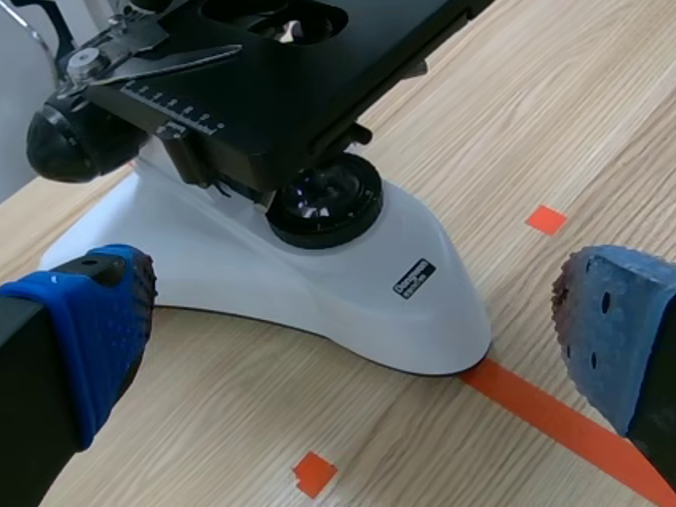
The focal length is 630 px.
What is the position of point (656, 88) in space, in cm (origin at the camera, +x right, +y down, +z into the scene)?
(22.9, -11.9, 46.9)

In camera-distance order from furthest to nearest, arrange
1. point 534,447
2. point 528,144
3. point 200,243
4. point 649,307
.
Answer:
point 528,144, point 200,243, point 534,447, point 649,307

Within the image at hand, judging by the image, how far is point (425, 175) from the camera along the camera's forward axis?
1.501 ft

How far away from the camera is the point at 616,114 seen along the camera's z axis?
0.460 m

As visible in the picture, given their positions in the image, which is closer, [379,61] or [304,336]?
[379,61]

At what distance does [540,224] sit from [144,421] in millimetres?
274

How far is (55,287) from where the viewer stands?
95 millimetres

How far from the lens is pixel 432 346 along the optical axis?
1.068 feet

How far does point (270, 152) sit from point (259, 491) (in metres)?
0.196

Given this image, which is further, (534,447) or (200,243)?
(200,243)

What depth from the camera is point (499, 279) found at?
1.262ft

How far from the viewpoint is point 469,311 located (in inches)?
13.05

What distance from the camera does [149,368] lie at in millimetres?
389

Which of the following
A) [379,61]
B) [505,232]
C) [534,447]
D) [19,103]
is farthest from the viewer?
[19,103]

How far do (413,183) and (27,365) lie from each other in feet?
1.264

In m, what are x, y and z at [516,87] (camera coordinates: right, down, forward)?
(0.139, -0.129, 0.502)

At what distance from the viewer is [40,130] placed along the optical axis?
0.298 meters

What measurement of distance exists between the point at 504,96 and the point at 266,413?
30.7 centimetres

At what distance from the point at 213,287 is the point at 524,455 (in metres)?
0.191

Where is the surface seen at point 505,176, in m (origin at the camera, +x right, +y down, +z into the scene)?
(0.115, -0.052, 0.440)

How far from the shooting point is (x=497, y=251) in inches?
15.71

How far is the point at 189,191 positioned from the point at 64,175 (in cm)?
7.5

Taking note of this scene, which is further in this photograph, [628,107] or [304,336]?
[628,107]
